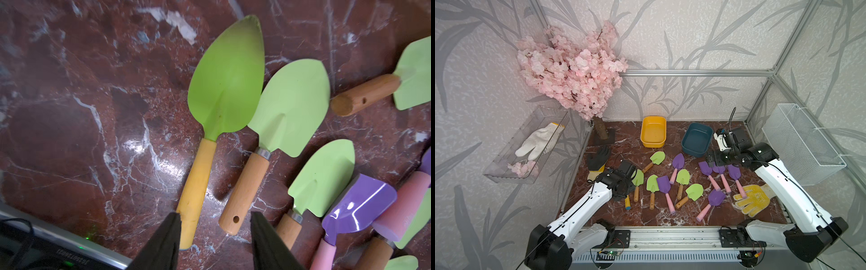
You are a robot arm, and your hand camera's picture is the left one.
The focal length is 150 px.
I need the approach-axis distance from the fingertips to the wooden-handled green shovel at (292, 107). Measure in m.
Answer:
0.102 metres along the approach axis.
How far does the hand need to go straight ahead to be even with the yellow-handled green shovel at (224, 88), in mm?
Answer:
About 90 millimetres.
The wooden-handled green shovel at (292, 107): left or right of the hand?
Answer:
I'd say right.
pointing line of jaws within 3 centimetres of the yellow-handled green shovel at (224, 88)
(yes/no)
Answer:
no
